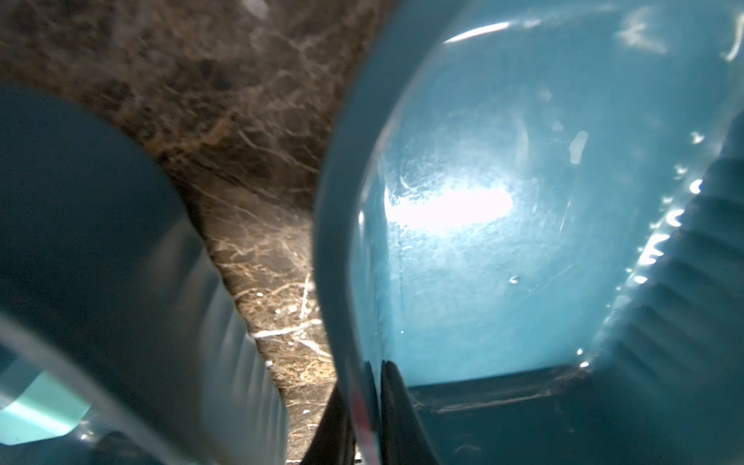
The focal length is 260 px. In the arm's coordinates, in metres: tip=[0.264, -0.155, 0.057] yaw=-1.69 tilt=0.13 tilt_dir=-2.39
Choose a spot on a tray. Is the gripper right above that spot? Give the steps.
Tray: at (451, 262)
Going straight down, the gripper lands at: (359, 296)
Error right in the image ≈ 0.042 m
Error up in the image ≈ 0.016 m
Image right, in the arm's axes = (cos(yaw), sin(yaw)) = (cos(-1.69), sin(-1.69)) = (-0.119, -0.993)
Image up, in the arm's axes = (-sin(yaw), cos(yaw)) = (0.993, -0.119)
Move = error right × image right + error up × image up = 0.042 × (-0.119, -0.993) + 0.016 × (0.993, -0.119) = (0.011, -0.044) m
New position = tip + move = (0.264, -0.155) + (0.011, -0.044) = (0.275, -0.199) m
Length of the move = √(0.011² + (-0.044)²) = 0.045 m
Lined up (within 0.02 m)? 0.045 ≥ 0.02, so no
